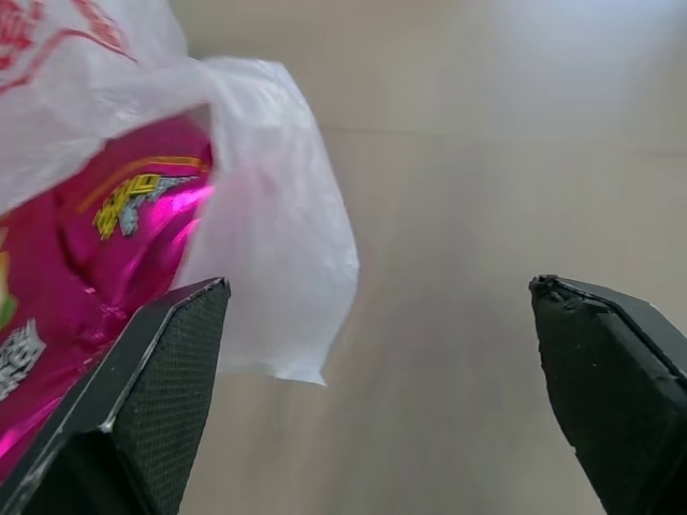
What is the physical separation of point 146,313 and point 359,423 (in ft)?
0.34

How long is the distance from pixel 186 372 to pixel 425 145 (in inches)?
7.21

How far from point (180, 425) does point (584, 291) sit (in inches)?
3.13

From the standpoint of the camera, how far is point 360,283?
0.19 meters

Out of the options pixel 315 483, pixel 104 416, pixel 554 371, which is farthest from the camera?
pixel 315 483

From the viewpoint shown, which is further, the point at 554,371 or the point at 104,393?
the point at 554,371

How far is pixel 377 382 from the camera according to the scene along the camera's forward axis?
0.527 ft

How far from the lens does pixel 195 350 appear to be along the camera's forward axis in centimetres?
8.1

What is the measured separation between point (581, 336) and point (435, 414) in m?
0.08

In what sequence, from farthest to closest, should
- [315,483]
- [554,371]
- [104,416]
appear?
[315,483] > [554,371] > [104,416]

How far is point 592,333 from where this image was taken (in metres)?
0.08

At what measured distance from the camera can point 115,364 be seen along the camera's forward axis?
0.06 m

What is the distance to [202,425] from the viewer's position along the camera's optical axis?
0.08 metres

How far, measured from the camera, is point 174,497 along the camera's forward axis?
0.07 meters

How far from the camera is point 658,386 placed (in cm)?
6.0

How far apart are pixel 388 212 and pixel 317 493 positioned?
0.12 m

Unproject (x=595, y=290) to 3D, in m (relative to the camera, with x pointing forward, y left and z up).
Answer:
(0.084, -0.051, -0.007)

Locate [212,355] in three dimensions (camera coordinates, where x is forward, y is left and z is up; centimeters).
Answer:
(9.1, 2.7, -2.1)

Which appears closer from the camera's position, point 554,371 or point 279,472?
point 554,371

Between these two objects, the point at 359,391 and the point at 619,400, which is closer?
the point at 619,400

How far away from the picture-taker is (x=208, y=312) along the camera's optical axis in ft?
0.30

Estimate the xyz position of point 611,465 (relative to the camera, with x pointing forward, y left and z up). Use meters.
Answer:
(0.070, -0.045, -0.035)
